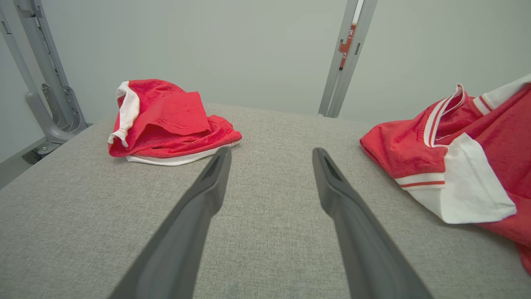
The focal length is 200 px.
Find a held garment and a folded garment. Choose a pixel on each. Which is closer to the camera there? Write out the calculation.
Held garment: pixel (456, 166), depth ≈ 24.5 cm
Folded garment: pixel (165, 121), depth ≈ 27.9 cm
Compare the depths: 24.5 < 27.9
Closer: held garment
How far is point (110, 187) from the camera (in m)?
0.231
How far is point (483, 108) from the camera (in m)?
0.267
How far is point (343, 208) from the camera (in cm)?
7.3
